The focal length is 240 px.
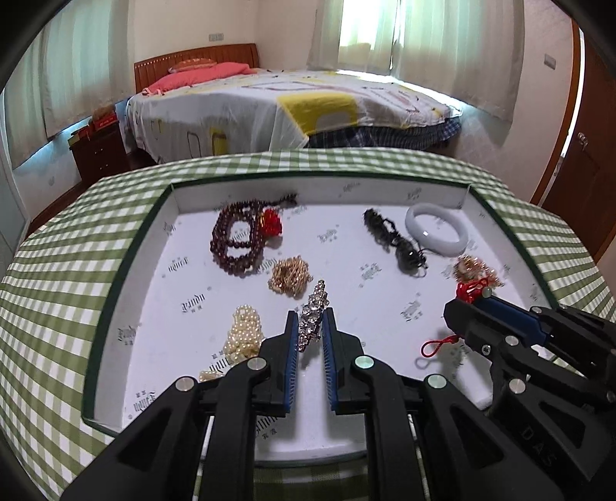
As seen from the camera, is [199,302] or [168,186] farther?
[168,186]

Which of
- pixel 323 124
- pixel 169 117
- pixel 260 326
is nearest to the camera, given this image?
pixel 260 326

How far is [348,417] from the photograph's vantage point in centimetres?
10.3

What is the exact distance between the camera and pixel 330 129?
0.45 meters

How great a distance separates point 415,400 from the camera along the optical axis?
6.2 cm

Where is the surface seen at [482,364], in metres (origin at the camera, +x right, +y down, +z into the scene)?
(0.118, 0.073, 0.118)

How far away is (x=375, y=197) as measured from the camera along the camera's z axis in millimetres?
227

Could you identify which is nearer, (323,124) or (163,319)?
(163,319)

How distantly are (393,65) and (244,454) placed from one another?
191.8 cm

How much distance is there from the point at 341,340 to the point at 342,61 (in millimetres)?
1973

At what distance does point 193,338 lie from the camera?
0.13 m

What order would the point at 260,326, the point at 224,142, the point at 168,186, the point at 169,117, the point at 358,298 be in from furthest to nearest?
the point at 169,117 → the point at 224,142 → the point at 168,186 → the point at 358,298 → the point at 260,326

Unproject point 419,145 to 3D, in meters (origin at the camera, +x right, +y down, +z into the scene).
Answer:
(0.479, -0.506, 0.882)

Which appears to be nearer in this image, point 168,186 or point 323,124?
point 168,186

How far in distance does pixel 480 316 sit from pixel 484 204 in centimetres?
18.0

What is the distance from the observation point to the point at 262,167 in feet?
1.00

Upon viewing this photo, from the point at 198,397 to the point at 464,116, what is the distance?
1.77 m

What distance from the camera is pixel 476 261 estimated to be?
0.522 ft

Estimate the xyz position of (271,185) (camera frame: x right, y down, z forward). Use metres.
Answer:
(-0.037, -0.068, 0.207)

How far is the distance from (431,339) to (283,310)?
99 millimetres

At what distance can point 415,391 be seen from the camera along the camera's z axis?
0.07 m

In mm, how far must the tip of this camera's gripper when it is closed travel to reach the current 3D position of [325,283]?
39

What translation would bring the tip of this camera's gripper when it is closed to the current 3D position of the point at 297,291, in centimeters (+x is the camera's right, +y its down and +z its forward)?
(-0.9, -1.3, 2.4)

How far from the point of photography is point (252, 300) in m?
0.15

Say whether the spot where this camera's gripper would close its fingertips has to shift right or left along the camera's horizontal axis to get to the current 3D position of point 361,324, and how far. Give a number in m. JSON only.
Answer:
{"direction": "right", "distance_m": 0.032}

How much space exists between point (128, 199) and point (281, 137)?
27.5 cm

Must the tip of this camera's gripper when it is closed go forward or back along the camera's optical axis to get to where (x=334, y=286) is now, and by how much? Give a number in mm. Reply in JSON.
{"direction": "forward", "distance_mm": 31}
